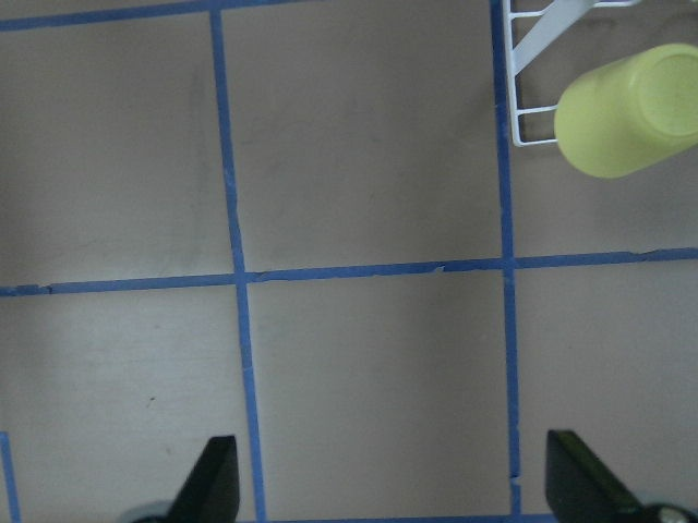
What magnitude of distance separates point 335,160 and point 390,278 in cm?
11.4

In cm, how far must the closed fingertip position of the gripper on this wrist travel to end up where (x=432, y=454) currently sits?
33.4

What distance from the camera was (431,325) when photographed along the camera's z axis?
0.452 metres

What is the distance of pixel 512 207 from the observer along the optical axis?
0.435 metres

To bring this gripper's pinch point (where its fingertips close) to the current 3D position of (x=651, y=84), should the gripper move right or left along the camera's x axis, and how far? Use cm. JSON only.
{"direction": "right", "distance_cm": 14.9}

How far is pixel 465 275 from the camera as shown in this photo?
0.445 metres

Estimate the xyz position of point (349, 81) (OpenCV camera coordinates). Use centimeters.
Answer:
(-0.2, -15.3, 43.1)

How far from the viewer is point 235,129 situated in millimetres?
441

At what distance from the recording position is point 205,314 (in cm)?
46.3

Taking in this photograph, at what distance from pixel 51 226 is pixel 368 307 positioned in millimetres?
297

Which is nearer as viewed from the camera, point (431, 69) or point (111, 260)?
point (431, 69)

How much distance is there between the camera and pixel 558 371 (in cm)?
45.0

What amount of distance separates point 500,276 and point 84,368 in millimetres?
392

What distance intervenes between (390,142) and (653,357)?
0.297m

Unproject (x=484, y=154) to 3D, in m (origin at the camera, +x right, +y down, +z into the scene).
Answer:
(0.113, -0.091, 0.431)

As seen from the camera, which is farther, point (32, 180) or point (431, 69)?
point (32, 180)

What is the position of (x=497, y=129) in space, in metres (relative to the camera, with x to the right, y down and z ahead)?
(0.123, -0.112, 0.428)

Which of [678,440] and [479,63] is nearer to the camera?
[479,63]

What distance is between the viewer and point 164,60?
1.436 feet

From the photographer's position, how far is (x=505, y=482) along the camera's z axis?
0.465m

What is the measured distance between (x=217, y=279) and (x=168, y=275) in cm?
4.5

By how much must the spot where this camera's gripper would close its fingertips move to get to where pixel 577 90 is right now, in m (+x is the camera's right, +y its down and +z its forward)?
(0.135, -0.169, 0.169)

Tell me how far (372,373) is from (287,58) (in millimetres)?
286

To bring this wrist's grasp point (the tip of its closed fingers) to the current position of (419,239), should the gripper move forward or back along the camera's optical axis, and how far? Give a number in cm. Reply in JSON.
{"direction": "forward", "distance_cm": 28.3}

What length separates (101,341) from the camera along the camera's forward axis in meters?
0.472
